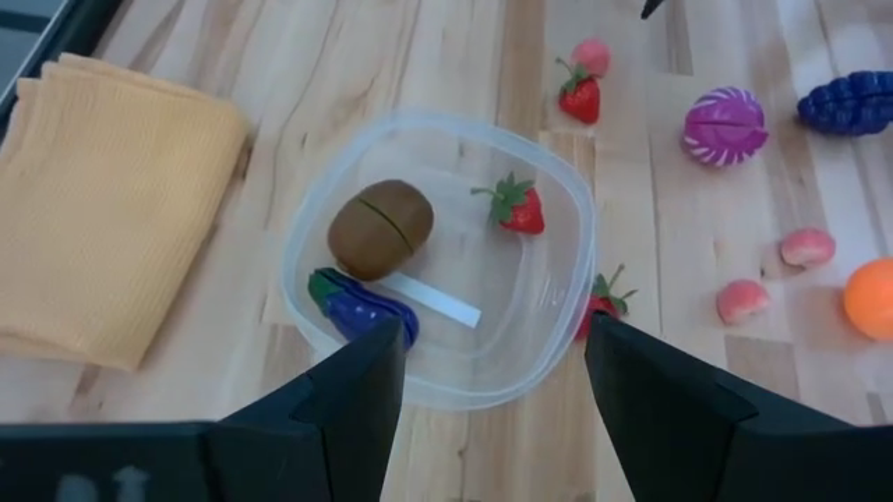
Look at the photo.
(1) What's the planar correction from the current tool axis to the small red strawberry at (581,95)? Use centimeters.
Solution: The gripper should go 8.7 centimeters right and 5.3 centimeters up.
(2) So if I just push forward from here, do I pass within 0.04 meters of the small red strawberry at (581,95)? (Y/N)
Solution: N
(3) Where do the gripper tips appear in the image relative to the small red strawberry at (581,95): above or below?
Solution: In the image, the gripper tips are below the small red strawberry at (581,95).
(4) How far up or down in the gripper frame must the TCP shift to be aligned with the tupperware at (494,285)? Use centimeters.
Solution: For the arm to point straight at the tupperware at (494,285), its up/down shift in the end effector's frame is 6.4 centimeters down.
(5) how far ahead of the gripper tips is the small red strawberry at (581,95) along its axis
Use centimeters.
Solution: About 26.4 centimeters along the axis.
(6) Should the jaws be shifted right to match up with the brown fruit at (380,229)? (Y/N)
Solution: N
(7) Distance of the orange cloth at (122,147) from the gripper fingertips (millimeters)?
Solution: I estimate 303 millimeters.
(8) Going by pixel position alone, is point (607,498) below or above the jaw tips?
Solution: In the picture, point (607,498) is below the jaw tips.
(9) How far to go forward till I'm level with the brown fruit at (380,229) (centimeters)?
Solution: 14.9 centimeters more.
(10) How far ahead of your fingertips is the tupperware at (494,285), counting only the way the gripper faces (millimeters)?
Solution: About 177 millimeters, forward only.
